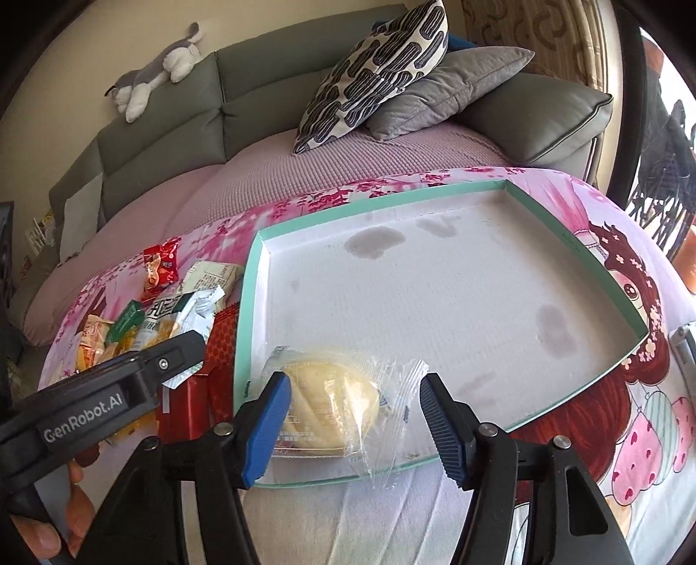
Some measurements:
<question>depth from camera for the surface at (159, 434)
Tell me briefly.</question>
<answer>Somewhere near 5.6 inches.</answer>
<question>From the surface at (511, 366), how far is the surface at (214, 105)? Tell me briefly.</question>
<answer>roughly 46.8 inches</answer>
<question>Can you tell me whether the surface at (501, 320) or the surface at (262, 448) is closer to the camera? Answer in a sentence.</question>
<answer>The surface at (262, 448) is the nearer one.</answer>
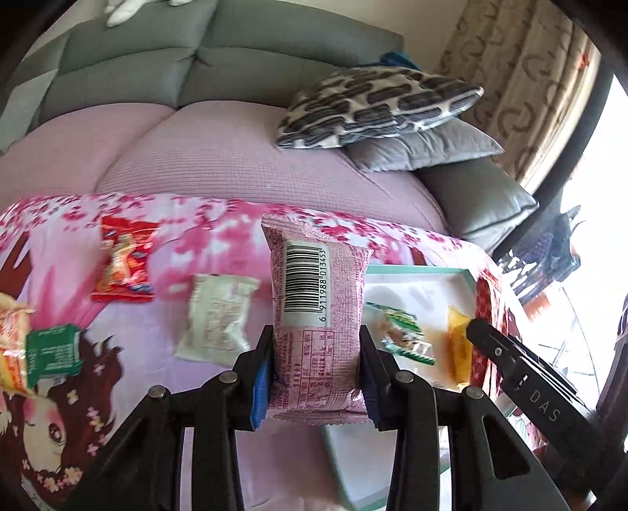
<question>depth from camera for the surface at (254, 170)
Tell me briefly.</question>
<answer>Somewhere near 14.1 inches.</answer>
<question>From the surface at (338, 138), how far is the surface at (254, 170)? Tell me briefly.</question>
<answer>roughly 7.1 inches</answer>
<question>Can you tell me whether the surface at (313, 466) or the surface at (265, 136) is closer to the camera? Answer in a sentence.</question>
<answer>The surface at (313, 466) is the nearer one.</answer>
